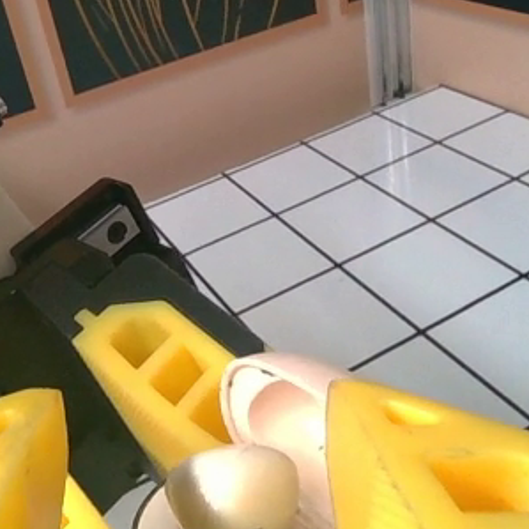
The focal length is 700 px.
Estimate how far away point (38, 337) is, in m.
0.158
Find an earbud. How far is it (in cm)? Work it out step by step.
Pixel: (232, 503)
Edges: (175, 516), (298, 492)
Apparent span = √((298 − 175)² + (516 − 492)²) = 125 px
Real span ≈ 1.8 cm
Depth = focal length × real span ÷ apparent span = 700 × 1.8 ÷ 125 = 10.1 cm
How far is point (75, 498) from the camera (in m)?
0.119
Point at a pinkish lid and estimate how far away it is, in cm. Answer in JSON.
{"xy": [296, 404], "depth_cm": 10.4}
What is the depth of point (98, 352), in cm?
13.6
